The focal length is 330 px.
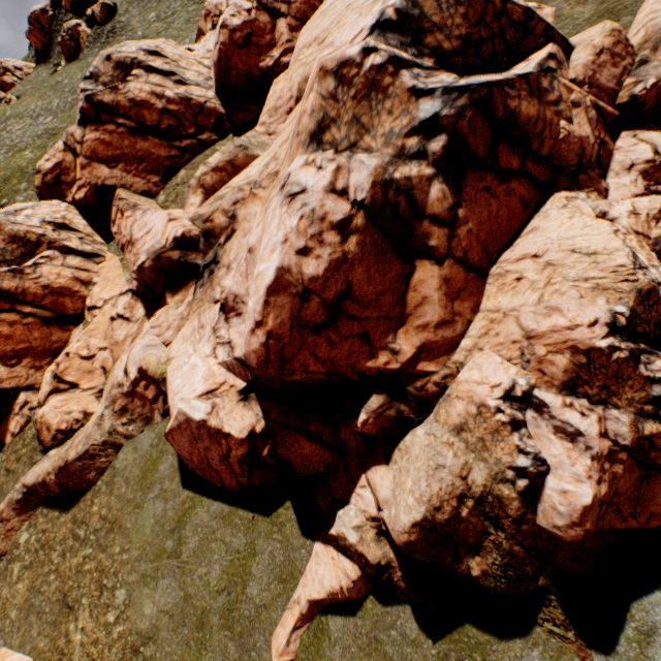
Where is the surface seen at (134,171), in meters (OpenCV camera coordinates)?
(-14.92, -12.08, 25.19)

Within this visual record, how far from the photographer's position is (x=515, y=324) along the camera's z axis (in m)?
8.09

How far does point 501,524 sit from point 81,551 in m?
16.5

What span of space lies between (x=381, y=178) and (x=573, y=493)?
844 centimetres

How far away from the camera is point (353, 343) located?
9633 mm

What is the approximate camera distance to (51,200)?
26.9 m

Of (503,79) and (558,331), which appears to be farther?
(503,79)

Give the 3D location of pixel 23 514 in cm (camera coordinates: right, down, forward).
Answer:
(-1499, 899, 1612)

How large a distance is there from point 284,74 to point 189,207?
37.6 feet

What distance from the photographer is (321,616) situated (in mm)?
9227

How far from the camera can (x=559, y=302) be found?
7434mm

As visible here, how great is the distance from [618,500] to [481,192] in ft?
26.0

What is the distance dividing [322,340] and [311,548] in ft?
21.0

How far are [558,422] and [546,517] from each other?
2029mm

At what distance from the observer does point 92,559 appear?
13.5 meters

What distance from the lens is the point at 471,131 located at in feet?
28.7

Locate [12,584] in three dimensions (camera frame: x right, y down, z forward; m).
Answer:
(-14.23, 11.36, 14.81)

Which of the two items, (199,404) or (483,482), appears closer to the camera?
(483,482)

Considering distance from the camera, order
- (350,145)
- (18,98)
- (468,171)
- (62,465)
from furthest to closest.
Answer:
(18,98) > (62,465) > (350,145) > (468,171)

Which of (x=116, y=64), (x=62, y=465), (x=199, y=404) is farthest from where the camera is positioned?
(x=116, y=64)

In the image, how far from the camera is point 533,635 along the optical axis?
7516 millimetres

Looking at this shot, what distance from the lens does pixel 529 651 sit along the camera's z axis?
7441mm

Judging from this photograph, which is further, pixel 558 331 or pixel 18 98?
pixel 18 98
